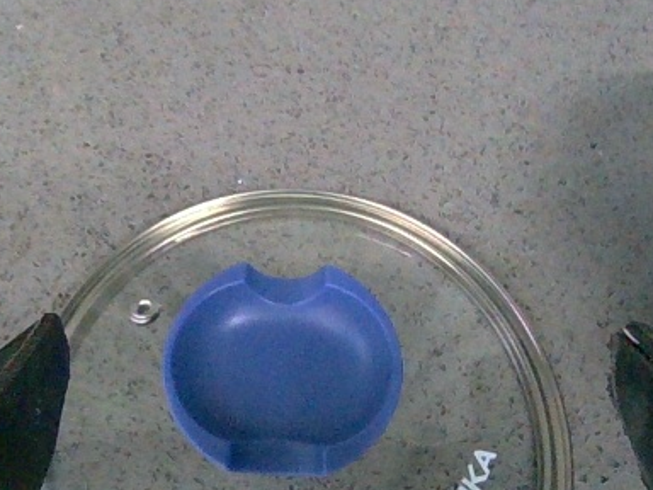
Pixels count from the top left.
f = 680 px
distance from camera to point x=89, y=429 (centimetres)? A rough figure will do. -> around 22 centimetres
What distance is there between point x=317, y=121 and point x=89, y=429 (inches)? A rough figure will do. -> around 6 inches
